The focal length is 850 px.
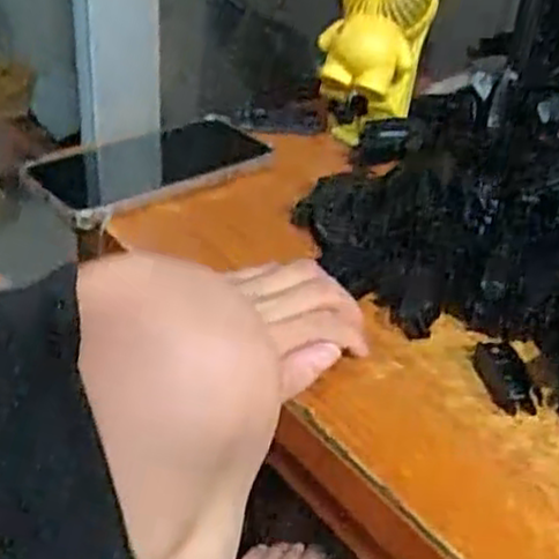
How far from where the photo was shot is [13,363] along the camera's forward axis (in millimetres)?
299

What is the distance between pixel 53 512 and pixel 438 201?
298 millimetres

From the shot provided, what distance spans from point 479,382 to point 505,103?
271 mm

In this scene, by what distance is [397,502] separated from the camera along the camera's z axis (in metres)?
0.357

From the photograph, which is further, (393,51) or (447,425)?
(393,51)

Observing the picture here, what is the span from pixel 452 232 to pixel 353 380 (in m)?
0.134

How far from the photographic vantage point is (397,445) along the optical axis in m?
0.387

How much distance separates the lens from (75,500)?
1.039 ft

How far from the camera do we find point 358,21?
0.604 meters

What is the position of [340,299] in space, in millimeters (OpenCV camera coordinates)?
(30, 10, 421)

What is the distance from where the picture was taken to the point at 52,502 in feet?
1.040

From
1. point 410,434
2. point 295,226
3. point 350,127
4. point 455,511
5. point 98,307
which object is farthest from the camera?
point 350,127

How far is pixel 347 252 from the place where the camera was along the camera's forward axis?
0.532m

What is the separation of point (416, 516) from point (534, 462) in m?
0.071

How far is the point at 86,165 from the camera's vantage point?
63.8 cm

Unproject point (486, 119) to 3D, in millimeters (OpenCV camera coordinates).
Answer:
(153, -118, 628)

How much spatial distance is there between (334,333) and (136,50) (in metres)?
0.331

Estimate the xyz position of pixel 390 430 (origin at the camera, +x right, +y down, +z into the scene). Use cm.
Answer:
(5.2, 7.0, 39.5)

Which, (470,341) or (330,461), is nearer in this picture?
(330,461)

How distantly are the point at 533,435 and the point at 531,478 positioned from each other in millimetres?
29

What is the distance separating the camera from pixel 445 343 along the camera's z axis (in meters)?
0.457

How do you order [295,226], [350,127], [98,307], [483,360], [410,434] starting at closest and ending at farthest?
[98,307]
[410,434]
[483,360]
[295,226]
[350,127]

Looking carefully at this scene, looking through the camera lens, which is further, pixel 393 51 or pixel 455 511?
pixel 393 51
